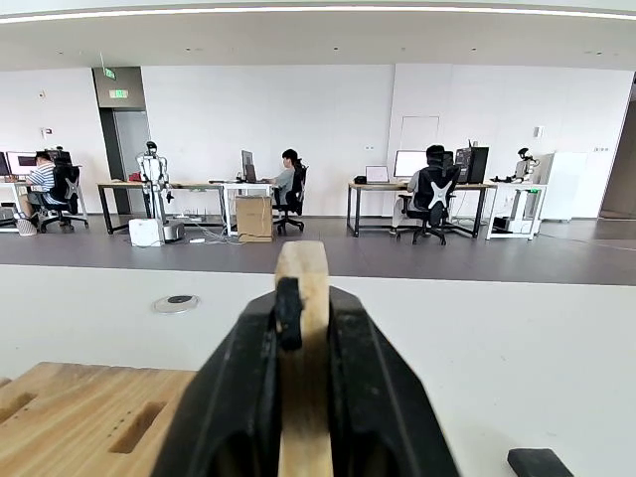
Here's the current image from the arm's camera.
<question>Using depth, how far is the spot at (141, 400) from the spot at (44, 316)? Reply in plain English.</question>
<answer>About 27 centimeters.</answer>
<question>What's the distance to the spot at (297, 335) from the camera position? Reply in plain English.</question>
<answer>7 centimeters, roughly.</answer>
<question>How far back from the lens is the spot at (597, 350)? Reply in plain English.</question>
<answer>30 centimeters from the camera.</answer>
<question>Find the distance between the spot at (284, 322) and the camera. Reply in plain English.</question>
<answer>It's roughly 7 centimeters from the lens.</answer>
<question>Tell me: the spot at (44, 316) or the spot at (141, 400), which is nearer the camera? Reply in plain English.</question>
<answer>The spot at (141, 400) is closer.</answer>
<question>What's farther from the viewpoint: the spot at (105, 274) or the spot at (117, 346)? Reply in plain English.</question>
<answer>My answer is the spot at (105, 274).</answer>
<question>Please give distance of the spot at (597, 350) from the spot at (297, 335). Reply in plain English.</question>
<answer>That's roughly 37 centimeters.</answer>
